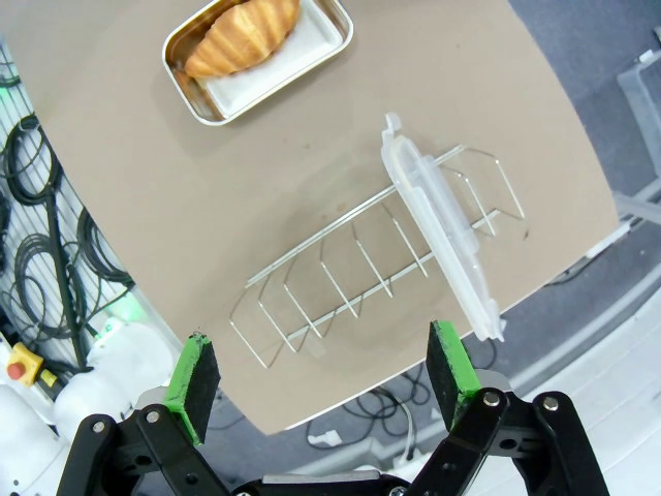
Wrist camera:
Operator: How far into the scene is the rack seen at 373,269, counting from the camera?
Robot: roughly 17.2 in
Operator: hey which is further back, pixel 250,359 or pixel 235,103
Robot: pixel 250,359
Operator: What's the spatial distance between pixel 235,103 and the uncovered container seen at 271,80?
Robot: roughly 1.9 in
Operator: Please report the distance between the lens and pixel 461,231.
Robot: roughly 16.1 in
Operator: is the camera less than 20 in away from pixel 459,113
(Y/N)
Robot: Y
Operator: In this picture, how far from the camera is the uncovered container seen at 271,80?
Robot: roughly 15.3 in
Operator: Estimate how far from the lens pixel 398,100 is.
Robot: roughly 15.3 in
Operator: Checking: how far is pixel 510,276 from my camera right now?
Robot: roughly 17.0 in
